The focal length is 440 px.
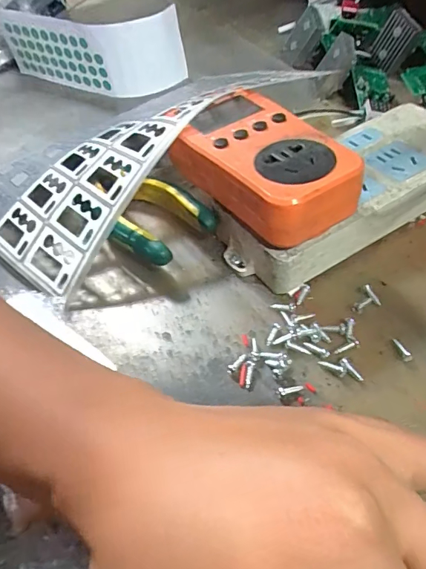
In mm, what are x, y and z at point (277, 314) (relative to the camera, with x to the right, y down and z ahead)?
(36, 17, 248)

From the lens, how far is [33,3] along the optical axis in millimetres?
506

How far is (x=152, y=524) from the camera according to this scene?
0.364 feet

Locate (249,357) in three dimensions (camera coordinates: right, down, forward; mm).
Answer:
(19, 39, 230)

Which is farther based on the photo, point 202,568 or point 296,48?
point 296,48

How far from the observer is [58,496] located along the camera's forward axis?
133mm

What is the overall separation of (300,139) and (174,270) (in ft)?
0.357

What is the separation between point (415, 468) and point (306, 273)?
0.138m

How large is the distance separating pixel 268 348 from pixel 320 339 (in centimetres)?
2.9

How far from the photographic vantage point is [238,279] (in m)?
0.268

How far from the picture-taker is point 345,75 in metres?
0.377

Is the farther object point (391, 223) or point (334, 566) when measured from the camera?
point (391, 223)

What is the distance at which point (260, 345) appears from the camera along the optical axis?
0.771 ft

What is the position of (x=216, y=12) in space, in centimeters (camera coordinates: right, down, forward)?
(0.4, -36.3, 58.1)

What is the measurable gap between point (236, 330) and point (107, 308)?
0.264ft

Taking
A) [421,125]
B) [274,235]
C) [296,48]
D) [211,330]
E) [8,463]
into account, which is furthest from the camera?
[296,48]

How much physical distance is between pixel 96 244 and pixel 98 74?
0.250 metres

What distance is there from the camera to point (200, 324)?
24.9 cm

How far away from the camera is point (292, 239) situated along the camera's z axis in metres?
0.226

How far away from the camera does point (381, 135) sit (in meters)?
0.295

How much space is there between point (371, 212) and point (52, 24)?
35.7 centimetres

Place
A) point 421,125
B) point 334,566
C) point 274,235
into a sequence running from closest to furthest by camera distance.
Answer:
point 334,566 < point 274,235 < point 421,125
